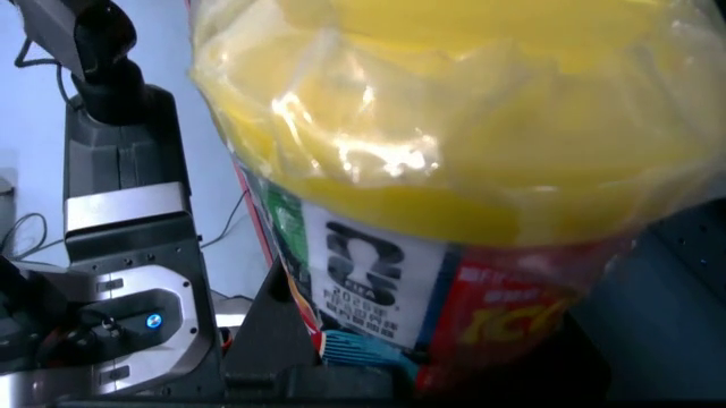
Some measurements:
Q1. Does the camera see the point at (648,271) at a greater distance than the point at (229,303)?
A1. No.

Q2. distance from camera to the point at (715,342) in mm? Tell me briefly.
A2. Estimated at 306 millimeters.

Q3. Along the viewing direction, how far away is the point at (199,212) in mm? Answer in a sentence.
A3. The depth is 1375 millimeters.

